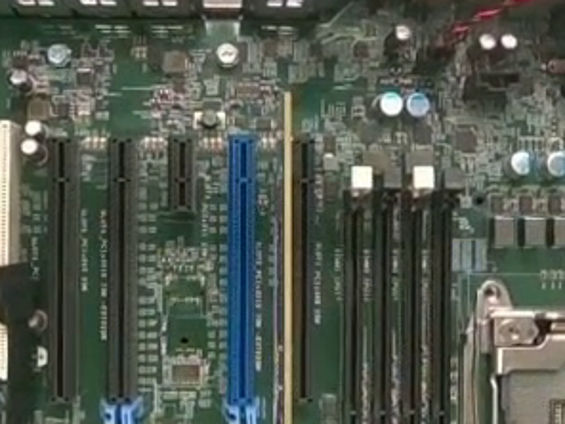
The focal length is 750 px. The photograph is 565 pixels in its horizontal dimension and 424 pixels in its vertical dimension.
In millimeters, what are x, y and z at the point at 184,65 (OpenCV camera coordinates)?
(-35, -51, 262)

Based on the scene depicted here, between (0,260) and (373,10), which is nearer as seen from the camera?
(0,260)

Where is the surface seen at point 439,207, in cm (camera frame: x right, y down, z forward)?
(5.3, -0.2, 26.1)

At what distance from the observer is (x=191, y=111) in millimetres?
263

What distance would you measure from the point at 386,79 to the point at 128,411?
14.5cm

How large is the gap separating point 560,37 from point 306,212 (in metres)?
0.111

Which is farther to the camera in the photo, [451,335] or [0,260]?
[451,335]

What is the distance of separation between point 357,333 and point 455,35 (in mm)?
105

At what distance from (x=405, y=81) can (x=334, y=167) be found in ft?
0.131

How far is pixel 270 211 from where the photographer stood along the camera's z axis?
26.5 cm

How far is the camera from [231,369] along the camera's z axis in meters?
0.253

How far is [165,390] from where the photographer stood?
0.855ft

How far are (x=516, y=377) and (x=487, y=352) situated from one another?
1.3 centimetres

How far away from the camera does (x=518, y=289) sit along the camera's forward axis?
0.270 metres

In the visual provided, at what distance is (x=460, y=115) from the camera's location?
0.887 feet

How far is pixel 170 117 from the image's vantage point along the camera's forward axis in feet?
0.862

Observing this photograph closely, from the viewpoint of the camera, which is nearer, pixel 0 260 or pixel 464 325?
pixel 0 260

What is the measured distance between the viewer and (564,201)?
0.273 metres

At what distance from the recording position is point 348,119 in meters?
0.267

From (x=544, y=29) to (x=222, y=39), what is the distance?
115 millimetres

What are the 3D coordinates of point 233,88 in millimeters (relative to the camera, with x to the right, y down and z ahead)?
(-17, -43, 265)
